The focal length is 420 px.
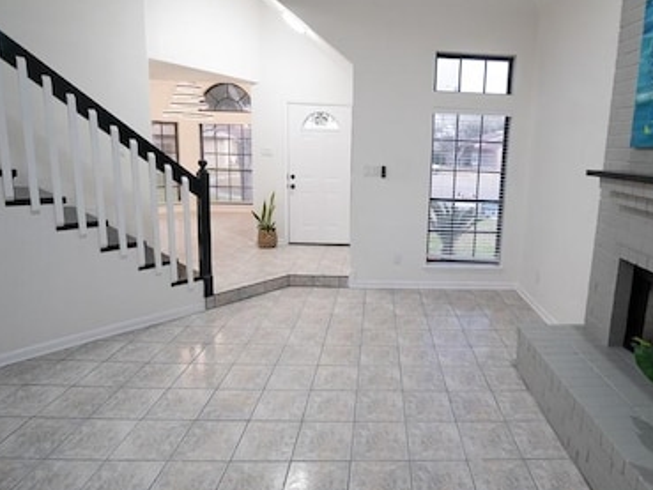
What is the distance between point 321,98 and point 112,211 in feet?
8.94

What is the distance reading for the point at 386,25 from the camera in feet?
12.3

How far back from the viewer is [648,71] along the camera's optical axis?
185 centimetres

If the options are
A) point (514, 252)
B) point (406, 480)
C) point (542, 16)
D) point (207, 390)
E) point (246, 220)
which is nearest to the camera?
point (406, 480)

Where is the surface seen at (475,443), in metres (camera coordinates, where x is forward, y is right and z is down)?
(2.08, 0.78, 1.00)

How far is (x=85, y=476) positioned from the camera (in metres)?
2.12

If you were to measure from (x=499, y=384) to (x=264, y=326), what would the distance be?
74.5 inches

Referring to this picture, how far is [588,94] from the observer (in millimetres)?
2676

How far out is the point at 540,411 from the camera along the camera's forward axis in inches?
88.5

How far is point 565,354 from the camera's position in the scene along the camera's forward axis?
224 centimetres

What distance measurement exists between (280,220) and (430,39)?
310cm

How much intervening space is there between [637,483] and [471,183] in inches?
123

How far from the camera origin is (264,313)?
12.6 ft

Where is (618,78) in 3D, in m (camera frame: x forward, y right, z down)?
(2.16, 1.77, -1.01)

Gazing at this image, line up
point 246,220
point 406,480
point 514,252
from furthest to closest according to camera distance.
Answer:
1. point 246,220
2. point 514,252
3. point 406,480

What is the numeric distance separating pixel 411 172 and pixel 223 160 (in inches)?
199

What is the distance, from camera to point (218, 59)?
4.93 metres

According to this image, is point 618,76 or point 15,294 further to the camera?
point 15,294

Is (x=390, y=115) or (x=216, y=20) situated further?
(x=216, y=20)

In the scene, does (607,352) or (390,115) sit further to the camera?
(390,115)

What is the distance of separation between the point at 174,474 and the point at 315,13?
3.68 metres

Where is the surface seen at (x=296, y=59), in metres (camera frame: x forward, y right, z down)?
(5.39, -0.33, -2.44)

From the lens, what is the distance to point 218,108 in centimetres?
740
